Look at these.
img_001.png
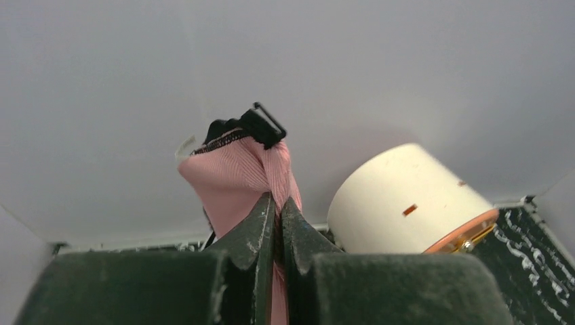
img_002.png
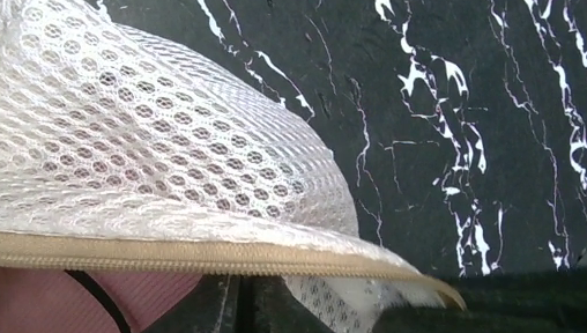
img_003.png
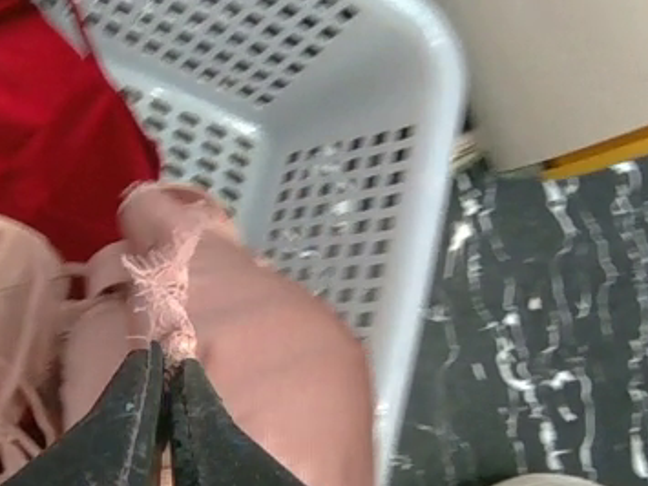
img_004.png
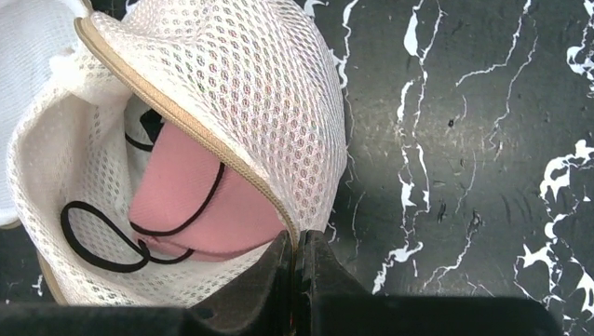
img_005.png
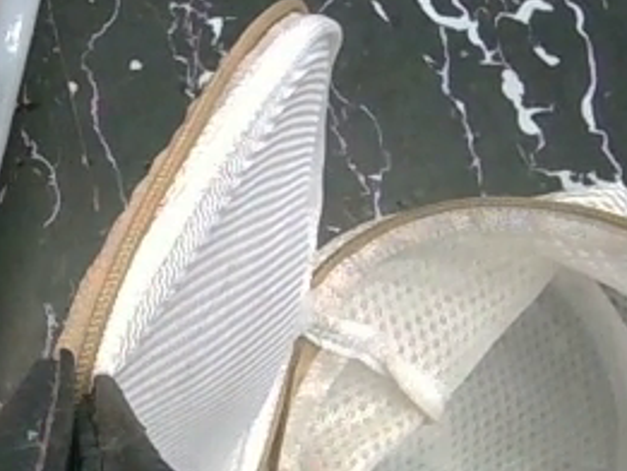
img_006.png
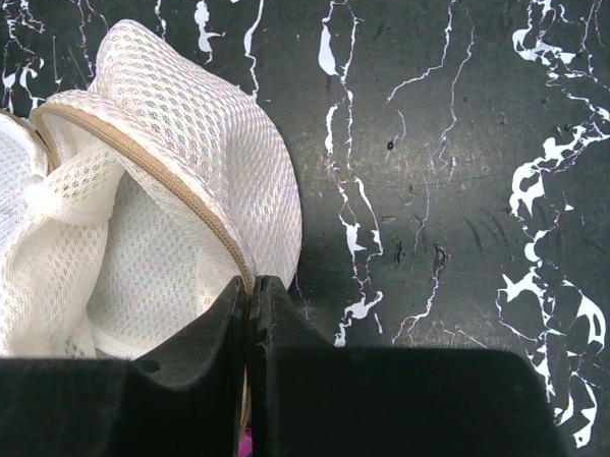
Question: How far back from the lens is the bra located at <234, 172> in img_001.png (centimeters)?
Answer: I'd estimate 14.4cm.

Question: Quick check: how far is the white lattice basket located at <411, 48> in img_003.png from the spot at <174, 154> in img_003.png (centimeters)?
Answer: My estimate is 12.3cm.

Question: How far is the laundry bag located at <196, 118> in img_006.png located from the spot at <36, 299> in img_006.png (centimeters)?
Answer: Roughly 11.6cm.

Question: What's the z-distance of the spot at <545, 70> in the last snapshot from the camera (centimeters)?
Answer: Depth: 22.9cm.

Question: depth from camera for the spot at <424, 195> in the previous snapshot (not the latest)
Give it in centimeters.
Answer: Its depth is about 42.7cm.

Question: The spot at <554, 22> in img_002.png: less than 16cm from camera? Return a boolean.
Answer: False

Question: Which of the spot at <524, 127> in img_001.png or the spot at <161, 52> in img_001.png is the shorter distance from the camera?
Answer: The spot at <161, 52> in img_001.png is in front.

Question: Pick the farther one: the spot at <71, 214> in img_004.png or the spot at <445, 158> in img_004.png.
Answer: The spot at <445, 158> in img_004.png lies farther out.

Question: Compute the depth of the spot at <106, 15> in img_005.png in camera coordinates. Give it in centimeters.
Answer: It's roughly 41.6cm from the lens.

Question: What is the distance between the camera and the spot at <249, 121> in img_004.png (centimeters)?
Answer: The depth is 14.4cm.

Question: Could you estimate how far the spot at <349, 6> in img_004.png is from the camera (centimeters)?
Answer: The camera is 26.5cm from the spot at <349, 6> in img_004.png.

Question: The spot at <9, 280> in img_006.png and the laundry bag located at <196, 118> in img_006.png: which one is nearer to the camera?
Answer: The laundry bag located at <196, 118> in img_006.png sits closer.

